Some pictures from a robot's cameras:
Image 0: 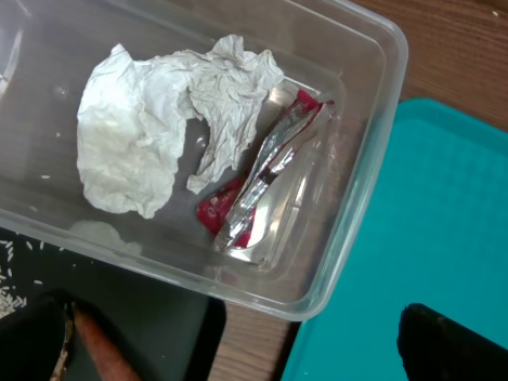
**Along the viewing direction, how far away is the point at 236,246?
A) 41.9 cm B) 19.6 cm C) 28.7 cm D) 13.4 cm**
C)

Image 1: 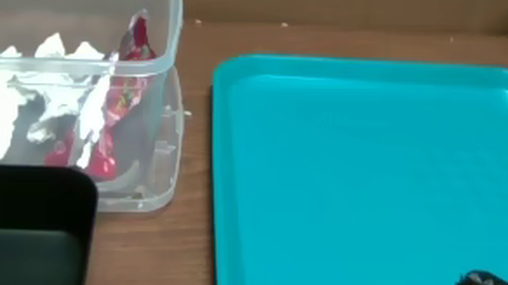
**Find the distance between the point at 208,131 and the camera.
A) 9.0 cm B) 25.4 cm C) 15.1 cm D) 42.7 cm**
D)

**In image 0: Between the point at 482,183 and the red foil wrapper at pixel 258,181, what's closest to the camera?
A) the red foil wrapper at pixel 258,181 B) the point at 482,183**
A)

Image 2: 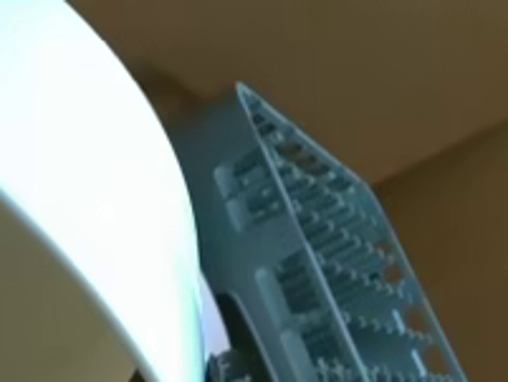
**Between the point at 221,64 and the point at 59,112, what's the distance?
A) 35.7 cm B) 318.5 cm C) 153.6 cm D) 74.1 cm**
D)

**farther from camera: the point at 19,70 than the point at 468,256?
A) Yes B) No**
B)

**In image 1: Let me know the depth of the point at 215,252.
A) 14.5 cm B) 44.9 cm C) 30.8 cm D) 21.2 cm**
C)

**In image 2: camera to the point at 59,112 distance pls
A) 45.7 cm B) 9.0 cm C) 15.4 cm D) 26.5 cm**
B)

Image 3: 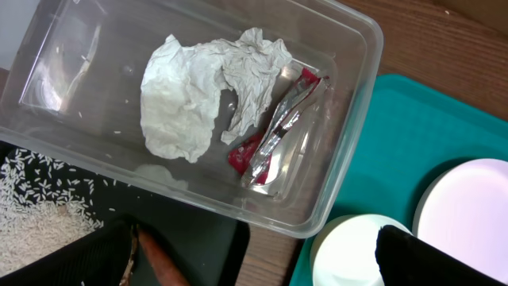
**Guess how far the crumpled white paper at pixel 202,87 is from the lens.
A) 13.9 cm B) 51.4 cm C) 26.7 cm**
C)

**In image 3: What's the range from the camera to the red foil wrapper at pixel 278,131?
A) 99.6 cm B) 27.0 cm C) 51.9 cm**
B)

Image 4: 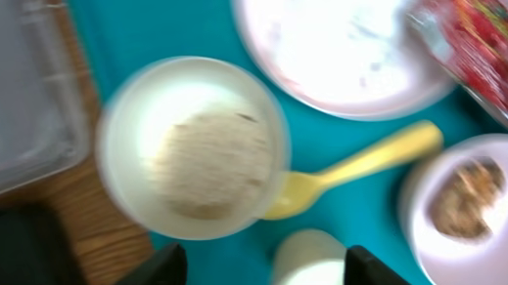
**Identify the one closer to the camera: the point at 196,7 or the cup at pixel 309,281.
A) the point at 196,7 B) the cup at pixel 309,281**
B)

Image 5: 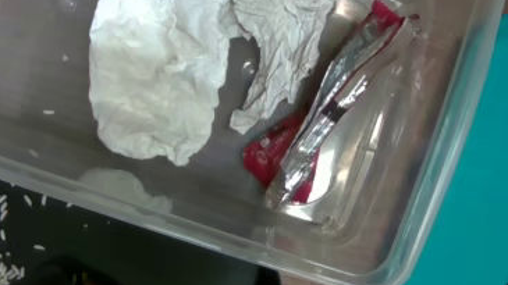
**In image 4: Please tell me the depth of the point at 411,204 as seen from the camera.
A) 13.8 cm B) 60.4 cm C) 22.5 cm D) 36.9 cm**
C)

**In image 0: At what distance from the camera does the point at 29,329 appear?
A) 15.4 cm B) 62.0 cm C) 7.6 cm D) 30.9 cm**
C)

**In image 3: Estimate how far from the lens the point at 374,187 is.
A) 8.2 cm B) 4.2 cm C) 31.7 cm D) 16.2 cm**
C)

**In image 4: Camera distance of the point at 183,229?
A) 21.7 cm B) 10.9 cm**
A)

